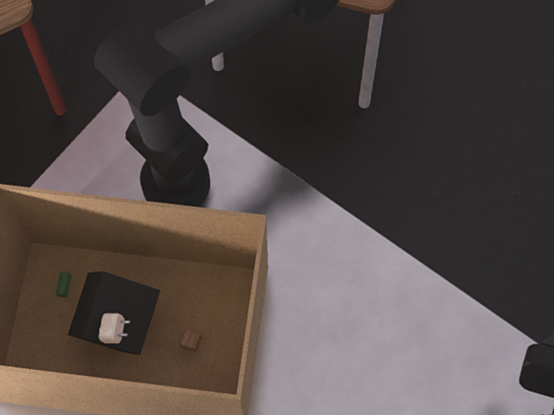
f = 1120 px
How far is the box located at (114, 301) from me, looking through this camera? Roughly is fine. 1.6 metres
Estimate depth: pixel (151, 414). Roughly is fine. 1.6 metres
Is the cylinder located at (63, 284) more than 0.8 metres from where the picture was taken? Yes
